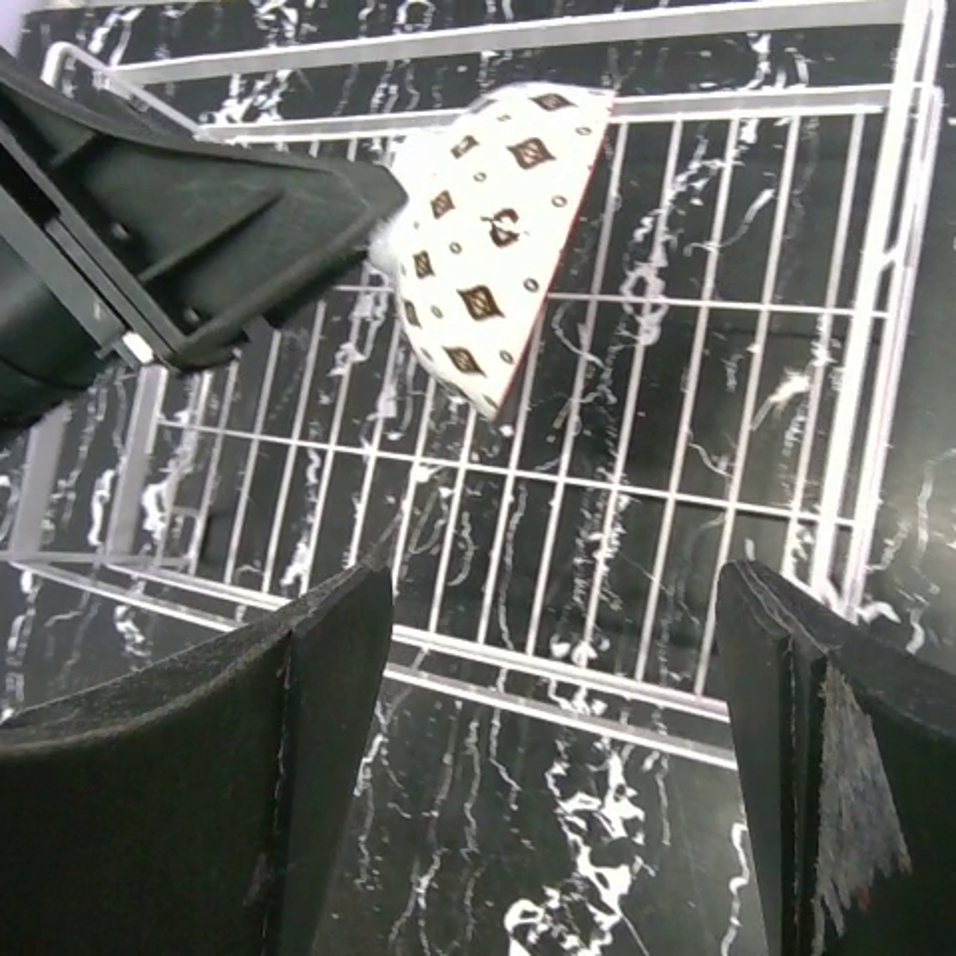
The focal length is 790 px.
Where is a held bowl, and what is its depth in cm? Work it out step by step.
Location: (486, 239)
Endpoints: (417, 355), (522, 84)
Size in the image = √((522 - 417)² + (355 - 84)²) = 291 px
Actual size ≈ 8.9 cm
Depth = focal length × actual size / size in the image = 790 × 8.9 / 291 = 24.2 cm
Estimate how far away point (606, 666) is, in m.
0.386
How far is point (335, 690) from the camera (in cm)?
11.3
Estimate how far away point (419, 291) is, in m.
0.235
